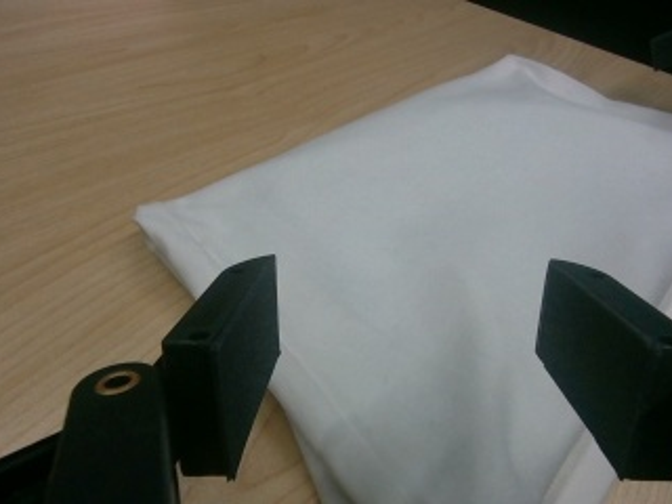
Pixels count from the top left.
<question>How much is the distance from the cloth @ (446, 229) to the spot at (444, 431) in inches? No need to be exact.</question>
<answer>4</answer>
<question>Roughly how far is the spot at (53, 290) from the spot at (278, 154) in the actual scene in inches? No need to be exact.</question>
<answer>5</answer>
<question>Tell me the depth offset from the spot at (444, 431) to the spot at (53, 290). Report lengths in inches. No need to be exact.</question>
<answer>1</answer>
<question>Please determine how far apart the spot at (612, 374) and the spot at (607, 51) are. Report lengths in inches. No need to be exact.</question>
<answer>21</answer>
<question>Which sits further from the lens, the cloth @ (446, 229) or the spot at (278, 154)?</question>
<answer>spot at (278, 154)</answer>
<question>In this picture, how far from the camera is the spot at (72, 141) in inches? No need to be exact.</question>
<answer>9</answer>
